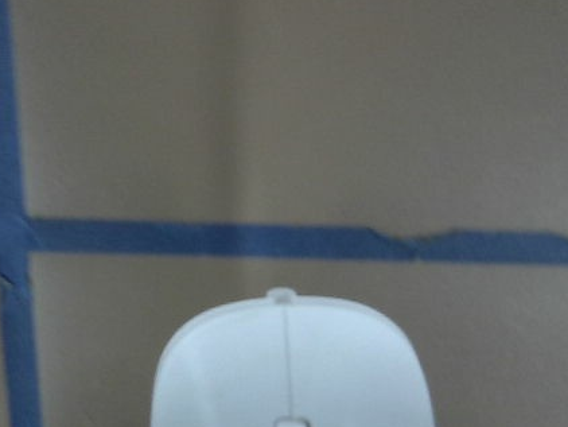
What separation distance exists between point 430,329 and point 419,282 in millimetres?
16

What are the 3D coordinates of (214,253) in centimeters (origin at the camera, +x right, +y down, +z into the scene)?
(-2.0, 1.2, 18.2)

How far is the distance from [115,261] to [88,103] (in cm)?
4.5

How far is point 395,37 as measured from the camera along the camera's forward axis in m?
0.172

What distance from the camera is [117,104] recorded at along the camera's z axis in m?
0.168

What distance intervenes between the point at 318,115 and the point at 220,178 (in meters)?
0.032

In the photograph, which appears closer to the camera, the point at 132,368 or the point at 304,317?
the point at 304,317

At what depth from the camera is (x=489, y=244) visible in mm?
190

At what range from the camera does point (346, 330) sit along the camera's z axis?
119mm

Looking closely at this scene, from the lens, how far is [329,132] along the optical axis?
0.177 metres

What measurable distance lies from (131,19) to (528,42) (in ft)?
0.349

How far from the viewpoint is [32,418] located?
0.617 feet

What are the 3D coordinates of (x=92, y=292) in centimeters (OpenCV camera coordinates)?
(-5.7, 2.3, 18.0)

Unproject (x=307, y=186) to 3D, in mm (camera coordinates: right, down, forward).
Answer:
(7, -8, 180)

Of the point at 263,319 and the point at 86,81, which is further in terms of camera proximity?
the point at 86,81

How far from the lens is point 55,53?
6.43 inches

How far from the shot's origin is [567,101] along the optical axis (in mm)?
182

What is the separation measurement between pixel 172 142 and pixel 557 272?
121mm

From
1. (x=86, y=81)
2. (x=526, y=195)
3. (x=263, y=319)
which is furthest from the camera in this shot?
(x=526, y=195)

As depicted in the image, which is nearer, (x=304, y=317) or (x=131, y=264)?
(x=304, y=317)

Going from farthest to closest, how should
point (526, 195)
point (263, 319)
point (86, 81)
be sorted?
1. point (526, 195)
2. point (86, 81)
3. point (263, 319)

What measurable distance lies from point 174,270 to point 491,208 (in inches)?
3.71

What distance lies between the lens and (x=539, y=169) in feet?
0.610
